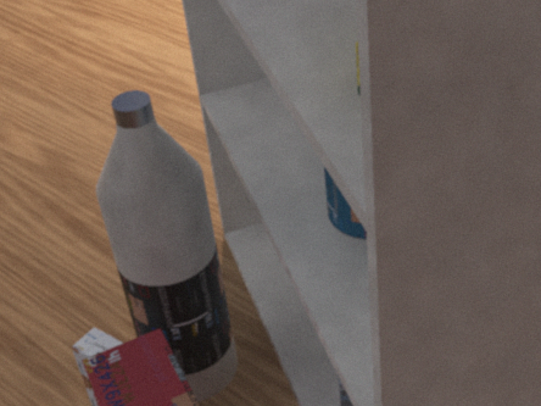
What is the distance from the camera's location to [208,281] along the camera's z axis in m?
0.770

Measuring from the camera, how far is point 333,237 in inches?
27.78

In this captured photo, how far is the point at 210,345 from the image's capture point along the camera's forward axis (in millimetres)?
808

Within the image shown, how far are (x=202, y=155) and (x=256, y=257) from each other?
9.10 inches

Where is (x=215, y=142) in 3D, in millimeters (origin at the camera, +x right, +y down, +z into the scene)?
(-58, -64, 932)

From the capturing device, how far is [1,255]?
104.0 centimetres

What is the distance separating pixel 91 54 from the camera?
1398 mm

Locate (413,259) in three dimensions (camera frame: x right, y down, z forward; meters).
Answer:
(0.073, 0.029, 0.446)

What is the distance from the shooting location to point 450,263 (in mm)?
458

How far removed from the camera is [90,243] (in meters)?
1.041

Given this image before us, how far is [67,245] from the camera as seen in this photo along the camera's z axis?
1.042 m

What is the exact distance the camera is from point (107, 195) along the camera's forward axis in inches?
27.86

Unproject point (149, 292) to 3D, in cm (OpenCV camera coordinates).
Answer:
(-10.2, 7.5, 75.3)
